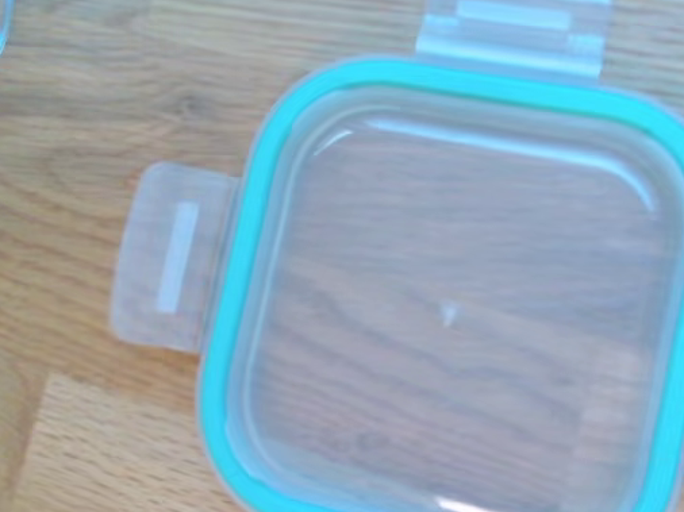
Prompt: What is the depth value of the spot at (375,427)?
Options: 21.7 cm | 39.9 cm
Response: 21.7 cm

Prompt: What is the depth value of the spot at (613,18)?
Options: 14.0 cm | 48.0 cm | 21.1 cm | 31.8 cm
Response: 21.1 cm

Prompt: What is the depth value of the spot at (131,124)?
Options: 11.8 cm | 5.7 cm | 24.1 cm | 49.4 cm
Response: 24.1 cm

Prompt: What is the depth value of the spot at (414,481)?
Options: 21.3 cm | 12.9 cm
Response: 21.3 cm

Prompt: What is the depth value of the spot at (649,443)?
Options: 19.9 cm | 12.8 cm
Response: 19.9 cm

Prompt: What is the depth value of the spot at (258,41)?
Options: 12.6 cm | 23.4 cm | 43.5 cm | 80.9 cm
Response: 23.4 cm

